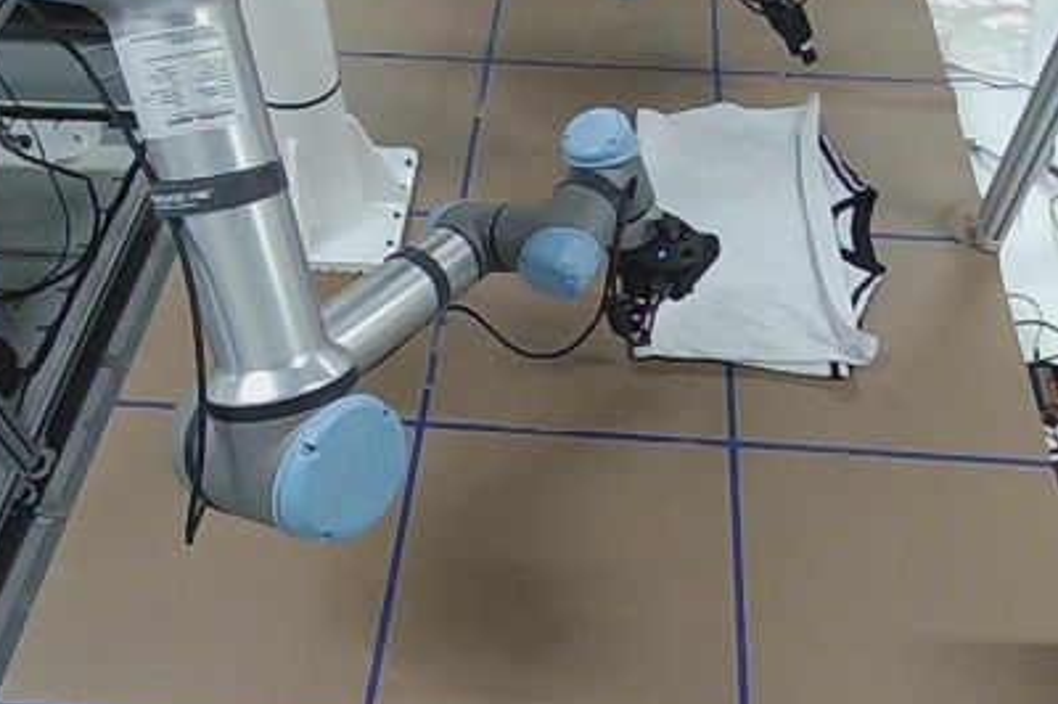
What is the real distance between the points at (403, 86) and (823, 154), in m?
0.709
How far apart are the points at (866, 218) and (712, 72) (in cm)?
43.1
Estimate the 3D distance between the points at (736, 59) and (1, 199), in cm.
197.4
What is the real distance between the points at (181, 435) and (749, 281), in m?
0.880
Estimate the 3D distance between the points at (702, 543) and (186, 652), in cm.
59.4
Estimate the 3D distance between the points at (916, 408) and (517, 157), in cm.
73.5
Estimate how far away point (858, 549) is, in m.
1.151
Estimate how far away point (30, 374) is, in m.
2.222
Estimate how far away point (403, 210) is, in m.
1.459
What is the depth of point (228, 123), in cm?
64.0
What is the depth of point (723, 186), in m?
1.516
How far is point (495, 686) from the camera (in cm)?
105.2
